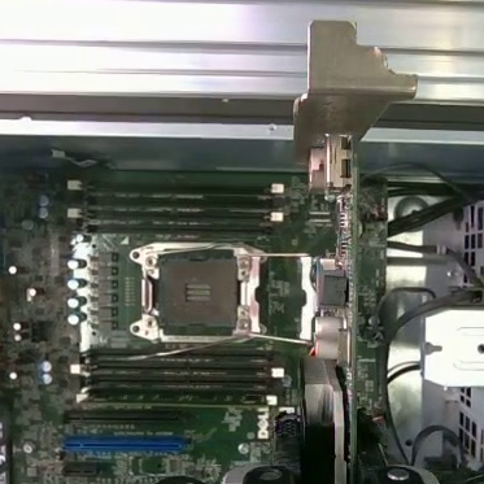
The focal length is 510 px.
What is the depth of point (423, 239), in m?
0.413
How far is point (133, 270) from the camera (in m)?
0.385
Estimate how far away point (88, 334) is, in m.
0.386
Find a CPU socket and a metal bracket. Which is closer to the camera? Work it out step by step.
CPU socket: pixel (199, 287), depth ≈ 38.6 cm
Metal bracket: pixel (474, 347), depth ≈ 31.5 cm
Compare the depths: 31.5 < 38.6
Closer: metal bracket
